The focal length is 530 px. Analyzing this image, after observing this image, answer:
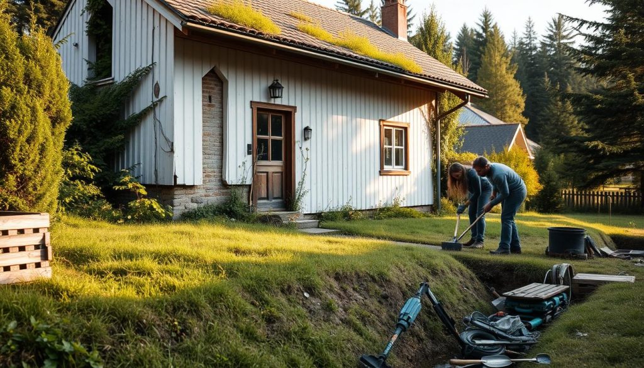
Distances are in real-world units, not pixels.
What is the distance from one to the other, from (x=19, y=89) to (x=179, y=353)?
3967 mm

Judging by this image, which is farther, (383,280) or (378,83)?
(378,83)

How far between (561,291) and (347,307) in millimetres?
3171

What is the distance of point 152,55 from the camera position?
1026cm

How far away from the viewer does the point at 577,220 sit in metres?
16.4

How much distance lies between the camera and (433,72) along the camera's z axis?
50.4 ft

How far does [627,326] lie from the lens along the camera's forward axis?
5.41 m

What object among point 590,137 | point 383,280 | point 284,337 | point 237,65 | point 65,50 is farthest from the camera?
point 590,137

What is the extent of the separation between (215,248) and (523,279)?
15.8 feet

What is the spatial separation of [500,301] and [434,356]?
78.1 inches

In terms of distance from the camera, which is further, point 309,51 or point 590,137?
point 590,137

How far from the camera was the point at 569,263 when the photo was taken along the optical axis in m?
8.30

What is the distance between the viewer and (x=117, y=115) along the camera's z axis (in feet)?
36.8

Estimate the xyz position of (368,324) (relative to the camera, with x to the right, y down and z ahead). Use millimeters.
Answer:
(492, 1494, 5598)

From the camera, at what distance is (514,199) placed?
9.44 metres

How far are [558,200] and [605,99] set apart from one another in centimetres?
467

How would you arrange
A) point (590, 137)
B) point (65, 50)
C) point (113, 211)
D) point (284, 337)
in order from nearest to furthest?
point (284, 337) < point (113, 211) < point (65, 50) < point (590, 137)

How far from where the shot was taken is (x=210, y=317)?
4.40m

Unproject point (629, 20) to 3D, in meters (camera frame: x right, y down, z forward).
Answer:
(13.18, -7.02, 22.55)

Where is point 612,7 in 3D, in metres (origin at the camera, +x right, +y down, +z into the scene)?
(12.76, -7.72, 23.05)

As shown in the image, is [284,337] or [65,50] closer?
[284,337]

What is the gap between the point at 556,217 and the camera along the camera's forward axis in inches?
671

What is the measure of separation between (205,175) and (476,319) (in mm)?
6006
